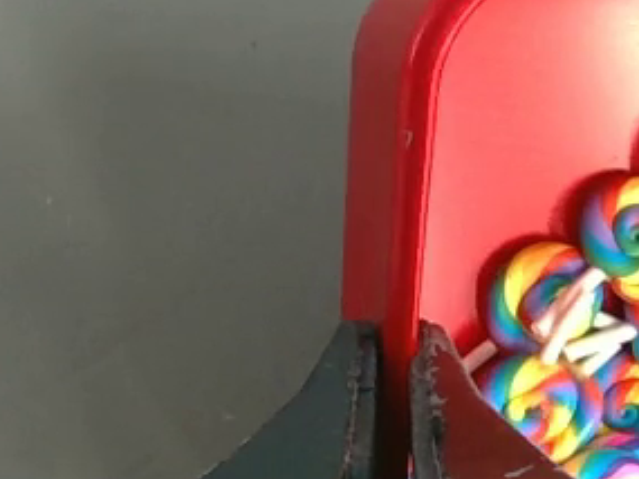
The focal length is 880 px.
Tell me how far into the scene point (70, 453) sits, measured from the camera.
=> Roughly 8.3 inches.
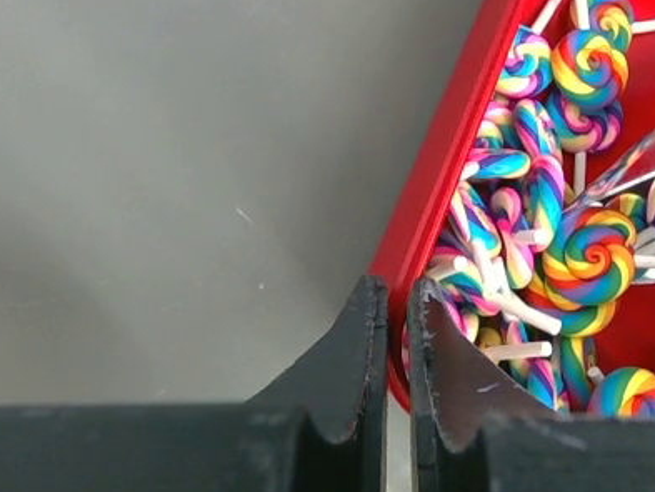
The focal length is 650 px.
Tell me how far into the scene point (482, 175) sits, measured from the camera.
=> Roughly 7.3 inches.
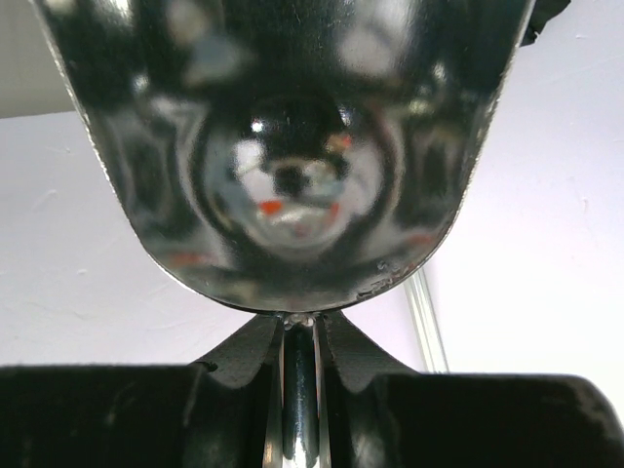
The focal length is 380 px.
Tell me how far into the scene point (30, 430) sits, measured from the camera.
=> Roughly 1.2 inches.
